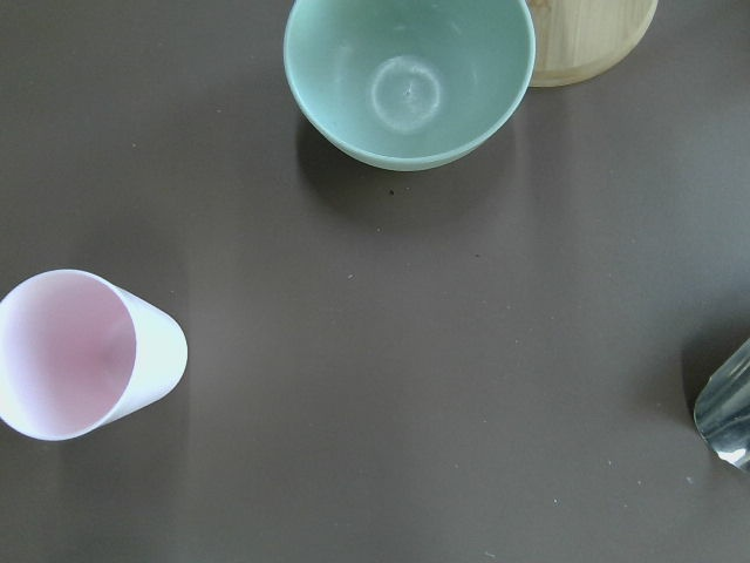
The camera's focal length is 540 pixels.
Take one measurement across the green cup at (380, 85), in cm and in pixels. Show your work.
Actual span ≈ 12.5 cm
Endpoints: (290, 85), (527, 85)
Span in the image = 527 − 290 = 237 px
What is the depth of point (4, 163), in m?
0.352
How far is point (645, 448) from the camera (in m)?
0.306
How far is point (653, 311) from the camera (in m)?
0.318
